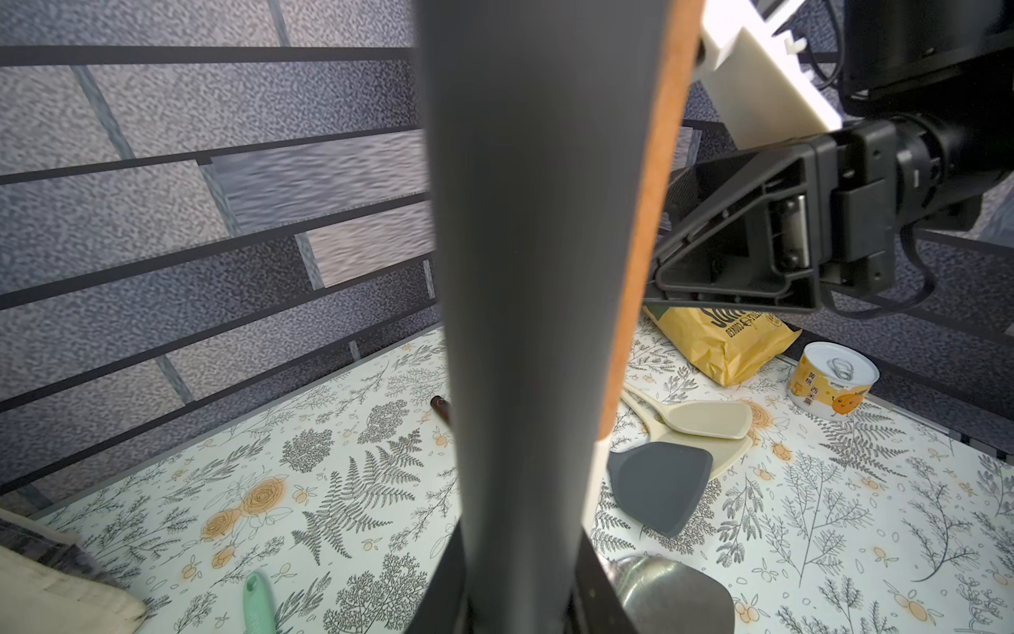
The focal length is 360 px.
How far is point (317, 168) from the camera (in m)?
0.458
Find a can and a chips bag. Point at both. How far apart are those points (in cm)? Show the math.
Can: at (836, 375), depth ≈ 43.3 cm
Chips bag: at (726, 339), depth ≈ 51.5 cm
Difference across the image ≈ 9.2 cm
Depth difference = 51.5 - 43.3 = 8.2 cm
Distance = sqrt(difference across the image^2 + depth difference^2) = sqrt(9.2^2 + 8.2^2) = 12.3 cm
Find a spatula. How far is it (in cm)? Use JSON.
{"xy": [720, 419], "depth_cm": 43.1}
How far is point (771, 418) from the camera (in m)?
0.461
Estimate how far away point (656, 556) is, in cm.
33.5
